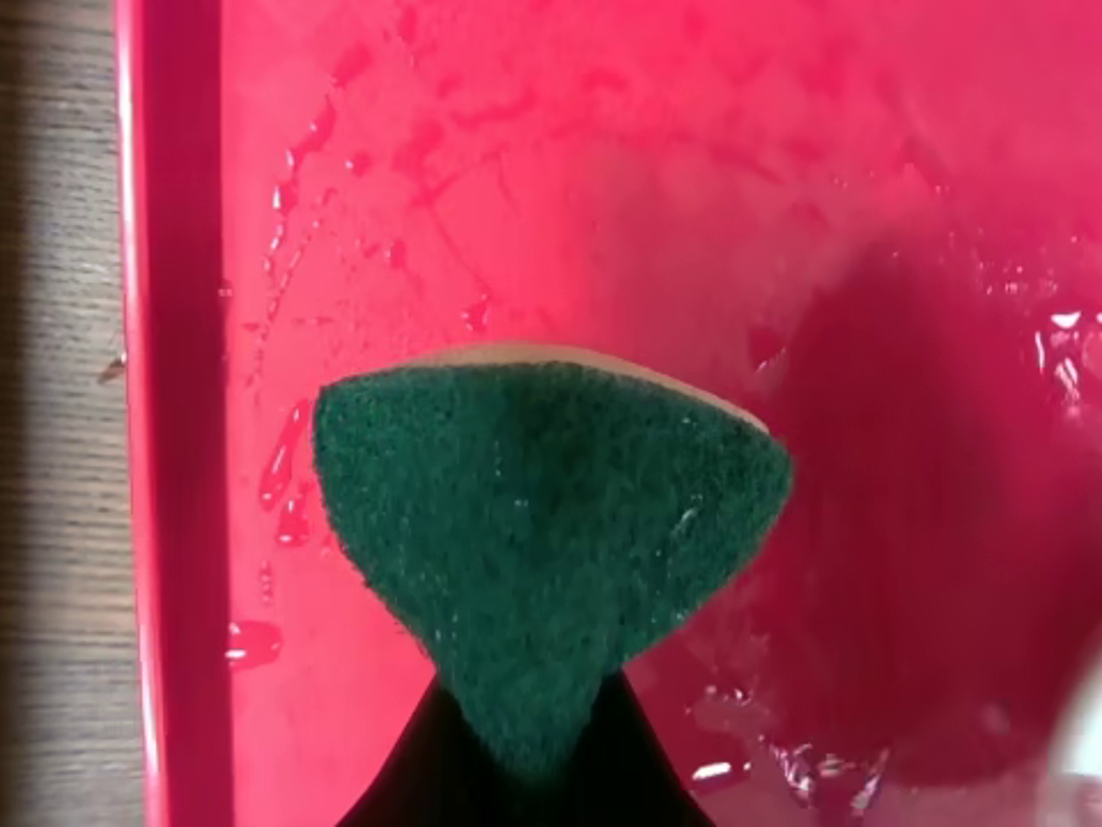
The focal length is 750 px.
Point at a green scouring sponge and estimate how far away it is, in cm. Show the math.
Location: (556, 492)
Endpoints: (367, 374), (668, 630)
Size in pixels = sqrt((668 - 367)^2 + (630 - 374)^2) = 395 px
Real size: about 4.0 cm
Distance from the camera = focal length * real size / size in pixels = 750 * 4.0 / 395 = 7.6 cm
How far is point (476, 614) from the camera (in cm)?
7.2
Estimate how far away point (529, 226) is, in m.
0.153
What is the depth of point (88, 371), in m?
0.144
